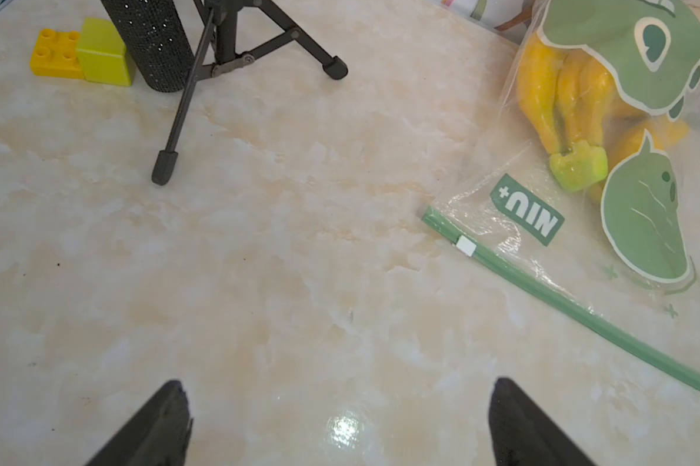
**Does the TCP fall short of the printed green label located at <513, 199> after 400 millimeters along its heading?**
No.

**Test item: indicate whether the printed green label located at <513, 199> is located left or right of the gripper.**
Right.

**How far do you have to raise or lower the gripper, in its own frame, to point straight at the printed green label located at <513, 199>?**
60 millimeters down.

